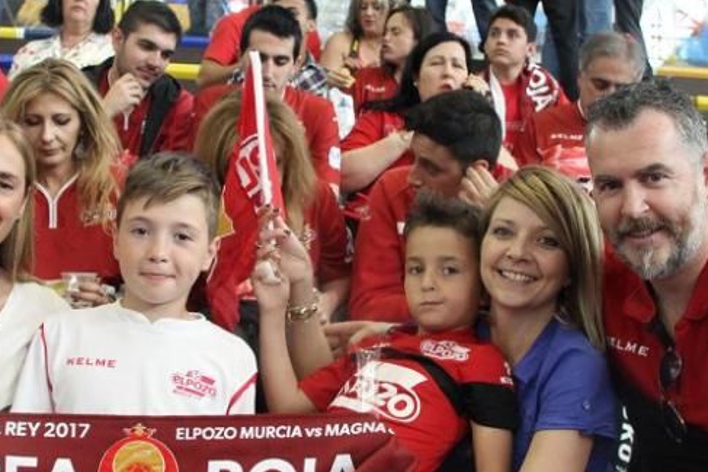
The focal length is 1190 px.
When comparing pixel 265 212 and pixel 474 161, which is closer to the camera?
pixel 265 212

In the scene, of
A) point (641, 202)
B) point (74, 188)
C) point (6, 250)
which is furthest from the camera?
point (74, 188)

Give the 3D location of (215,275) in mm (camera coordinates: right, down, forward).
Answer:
(-379, 108, 3250)

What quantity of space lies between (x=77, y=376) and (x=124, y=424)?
0.18 meters

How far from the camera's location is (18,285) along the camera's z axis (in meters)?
2.69

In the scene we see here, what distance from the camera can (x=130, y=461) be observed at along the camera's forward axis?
7.68 ft

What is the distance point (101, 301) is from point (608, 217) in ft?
4.13

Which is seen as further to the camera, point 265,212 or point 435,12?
point 435,12

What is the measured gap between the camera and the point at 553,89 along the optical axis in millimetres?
5363

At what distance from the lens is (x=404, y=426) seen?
8.23 ft

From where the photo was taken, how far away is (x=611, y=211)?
2.32 metres

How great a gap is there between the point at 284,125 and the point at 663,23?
21.6 ft

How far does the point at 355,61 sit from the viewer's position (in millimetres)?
6146

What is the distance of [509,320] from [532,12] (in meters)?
4.59

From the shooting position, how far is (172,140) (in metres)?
4.44

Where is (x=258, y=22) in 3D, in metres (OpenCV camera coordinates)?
(-0.35, -0.79, 4.39)

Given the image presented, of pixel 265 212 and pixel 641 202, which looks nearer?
pixel 641 202

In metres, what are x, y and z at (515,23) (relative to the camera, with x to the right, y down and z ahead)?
(0.70, -0.92, 5.24)

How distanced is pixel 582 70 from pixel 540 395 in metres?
2.50

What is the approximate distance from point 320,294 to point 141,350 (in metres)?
1.12

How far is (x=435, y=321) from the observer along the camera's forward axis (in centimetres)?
267

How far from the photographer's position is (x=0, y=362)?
2524 mm

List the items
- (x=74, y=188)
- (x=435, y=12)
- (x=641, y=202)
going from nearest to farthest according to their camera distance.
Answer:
(x=641, y=202)
(x=74, y=188)
(x=435, y=12)
